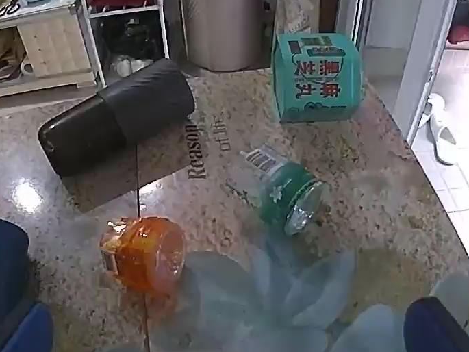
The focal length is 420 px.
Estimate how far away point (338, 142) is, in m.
0.495
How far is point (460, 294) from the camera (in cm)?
35.8
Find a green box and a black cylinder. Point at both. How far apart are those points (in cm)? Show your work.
Green box: at (315, 69), depth ~ 44.6 cm
Black cylinder: at (137, 106), depth ~ 45.3 cm
Offset in the image plane ~ 20.1 cm
Depth offset = 45.3 - 44.6 = 0.7 cm
Distance = sqrt(offset in the image plane**2 + depth offset**2) = sqrt(20.1**2 + 0.7**2) = 20.1 cm
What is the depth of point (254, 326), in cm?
35.3
